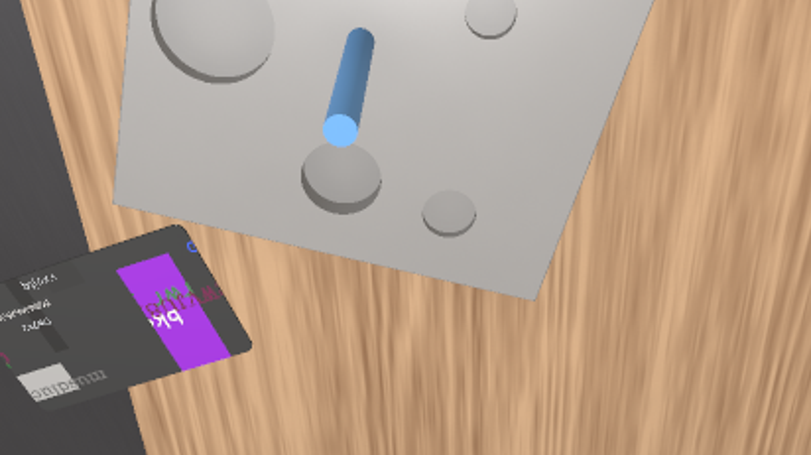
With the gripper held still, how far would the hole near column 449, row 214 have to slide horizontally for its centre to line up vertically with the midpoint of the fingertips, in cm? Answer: 6
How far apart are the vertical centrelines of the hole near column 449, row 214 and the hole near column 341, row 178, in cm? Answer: 3
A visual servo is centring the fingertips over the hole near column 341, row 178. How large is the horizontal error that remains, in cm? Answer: 4
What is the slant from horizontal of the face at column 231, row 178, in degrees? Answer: 0
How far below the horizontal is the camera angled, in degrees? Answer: 61
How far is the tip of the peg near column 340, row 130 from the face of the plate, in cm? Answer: 6
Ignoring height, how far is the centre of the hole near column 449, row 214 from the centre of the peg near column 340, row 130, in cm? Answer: 6
